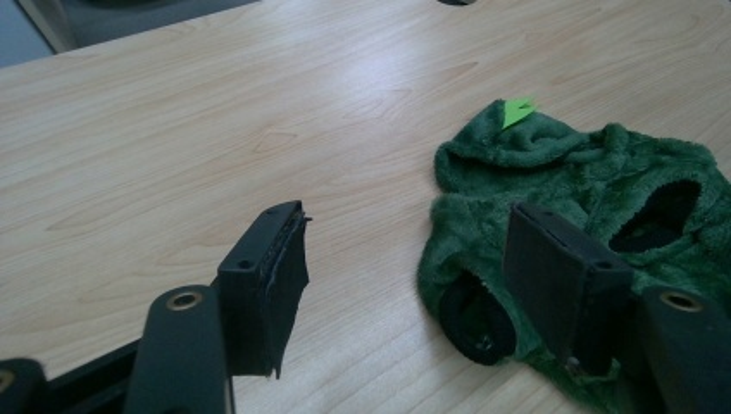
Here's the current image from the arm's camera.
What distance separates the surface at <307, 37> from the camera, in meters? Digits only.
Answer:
0.335
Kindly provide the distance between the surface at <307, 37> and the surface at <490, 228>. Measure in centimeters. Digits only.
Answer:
24.3
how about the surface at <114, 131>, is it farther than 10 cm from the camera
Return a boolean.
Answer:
true
